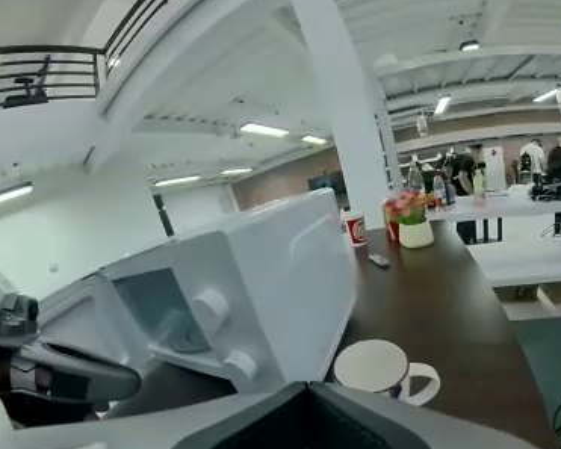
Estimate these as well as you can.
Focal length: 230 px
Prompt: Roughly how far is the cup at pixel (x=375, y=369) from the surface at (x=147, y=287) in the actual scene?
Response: 0.494m

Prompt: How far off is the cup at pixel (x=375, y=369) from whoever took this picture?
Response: 0.164m

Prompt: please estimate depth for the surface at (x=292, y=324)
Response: 0.226m

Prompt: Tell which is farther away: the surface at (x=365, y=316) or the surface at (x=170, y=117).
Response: the surface at (x=170, y=117)

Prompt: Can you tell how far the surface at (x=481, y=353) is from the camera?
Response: 0.200m

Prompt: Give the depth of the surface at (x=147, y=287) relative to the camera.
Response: 0.474m

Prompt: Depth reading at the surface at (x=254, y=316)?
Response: 0.188m

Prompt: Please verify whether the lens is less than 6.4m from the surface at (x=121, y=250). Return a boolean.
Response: true

